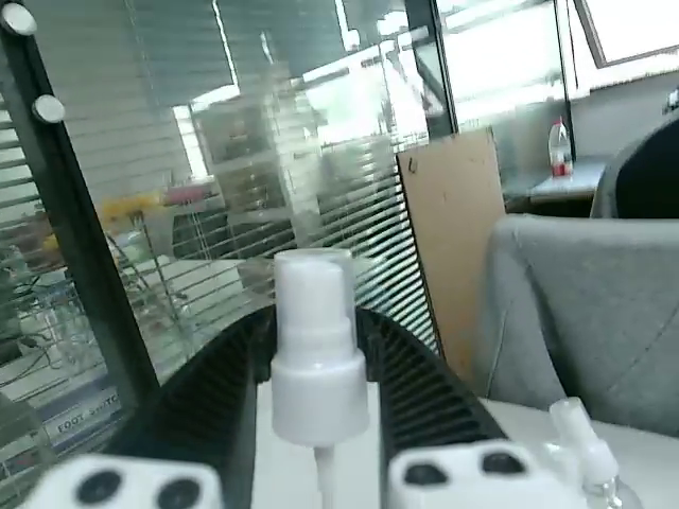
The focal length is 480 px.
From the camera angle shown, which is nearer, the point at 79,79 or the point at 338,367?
the point at 338,367

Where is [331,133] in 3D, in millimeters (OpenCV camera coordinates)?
(-35, -241, 943)

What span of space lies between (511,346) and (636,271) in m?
0.161

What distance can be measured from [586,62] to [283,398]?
8.568ft

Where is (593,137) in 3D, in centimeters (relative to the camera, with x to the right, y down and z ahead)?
(116.9, -56.3, 229.8)

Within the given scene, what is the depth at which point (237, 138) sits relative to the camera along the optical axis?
2.672 feet

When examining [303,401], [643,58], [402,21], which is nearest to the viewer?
[303,401]

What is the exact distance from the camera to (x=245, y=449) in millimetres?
90

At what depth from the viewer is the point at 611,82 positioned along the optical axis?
2235mm

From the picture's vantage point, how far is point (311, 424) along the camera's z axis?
0.120 metres

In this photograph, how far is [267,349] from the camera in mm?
118

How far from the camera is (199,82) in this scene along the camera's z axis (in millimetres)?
774

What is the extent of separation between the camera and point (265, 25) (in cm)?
85.1

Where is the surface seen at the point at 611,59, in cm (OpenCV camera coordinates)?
(122.0, -90.7, 222.9)

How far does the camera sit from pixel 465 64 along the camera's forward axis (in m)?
1.362

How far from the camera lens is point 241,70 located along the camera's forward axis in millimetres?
821

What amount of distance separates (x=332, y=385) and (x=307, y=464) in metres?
0.492

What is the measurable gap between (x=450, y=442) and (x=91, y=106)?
0.737m

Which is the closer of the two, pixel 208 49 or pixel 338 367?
pixel 338 367

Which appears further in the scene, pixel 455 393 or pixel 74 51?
pixel 74 51

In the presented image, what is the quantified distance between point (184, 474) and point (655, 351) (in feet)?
1.802

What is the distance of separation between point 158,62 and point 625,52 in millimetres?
2244

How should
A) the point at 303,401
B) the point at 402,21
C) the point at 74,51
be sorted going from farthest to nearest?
the point at 402,21
the point at 74,51
the point at 303,401
